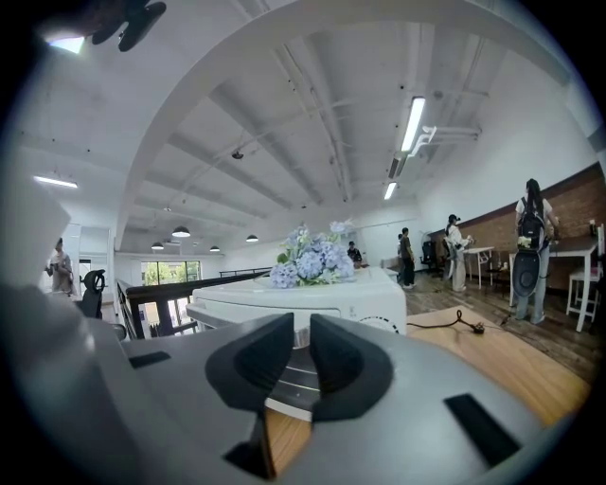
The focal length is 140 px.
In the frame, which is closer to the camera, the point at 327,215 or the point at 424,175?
the point at 424,175

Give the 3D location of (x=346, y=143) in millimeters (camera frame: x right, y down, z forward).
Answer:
(950, -2394, 2898)

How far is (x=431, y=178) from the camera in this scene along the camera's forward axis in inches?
144.47

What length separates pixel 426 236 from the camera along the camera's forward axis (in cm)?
470.6

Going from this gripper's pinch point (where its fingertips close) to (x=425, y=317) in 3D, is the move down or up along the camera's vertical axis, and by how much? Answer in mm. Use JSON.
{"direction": "down", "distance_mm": 266}

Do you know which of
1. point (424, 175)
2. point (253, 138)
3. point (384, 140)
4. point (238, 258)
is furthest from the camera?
point (238, 258)

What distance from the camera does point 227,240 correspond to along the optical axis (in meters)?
6.43

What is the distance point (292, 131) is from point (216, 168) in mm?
2133

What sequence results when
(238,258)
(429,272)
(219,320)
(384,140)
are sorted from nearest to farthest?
1. (219,320)
2. (384,140)
3. (429,272)
4. (238,258)

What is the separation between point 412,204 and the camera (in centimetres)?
503.3

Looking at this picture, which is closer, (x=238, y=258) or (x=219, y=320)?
(x=219, y=320)

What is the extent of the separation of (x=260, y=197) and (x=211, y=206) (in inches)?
77.38

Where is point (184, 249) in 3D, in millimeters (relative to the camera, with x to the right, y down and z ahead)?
(-5494, 222, 5301)

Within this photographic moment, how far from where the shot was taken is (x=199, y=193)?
153.05 inches

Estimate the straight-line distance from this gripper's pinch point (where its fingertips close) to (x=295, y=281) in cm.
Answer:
10.5

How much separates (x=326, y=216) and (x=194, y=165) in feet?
16.14

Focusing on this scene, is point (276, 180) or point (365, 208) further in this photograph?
point (365, 208)

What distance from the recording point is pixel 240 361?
0.177 feet

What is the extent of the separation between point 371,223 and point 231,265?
21.264 feet

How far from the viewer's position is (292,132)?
2547 mm

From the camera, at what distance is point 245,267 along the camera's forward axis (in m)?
6.15

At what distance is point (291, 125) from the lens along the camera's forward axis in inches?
93.27

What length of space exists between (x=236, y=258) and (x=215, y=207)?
245.9cm

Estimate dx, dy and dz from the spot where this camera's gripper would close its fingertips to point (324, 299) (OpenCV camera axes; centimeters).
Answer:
(2.8, 1.1, 5.2)

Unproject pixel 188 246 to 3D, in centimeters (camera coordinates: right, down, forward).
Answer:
(-537.3, 9.6, 548.7)

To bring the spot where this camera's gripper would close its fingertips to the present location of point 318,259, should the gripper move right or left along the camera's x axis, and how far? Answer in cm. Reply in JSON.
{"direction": "right", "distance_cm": 2.7}

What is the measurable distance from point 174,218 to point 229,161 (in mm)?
3836
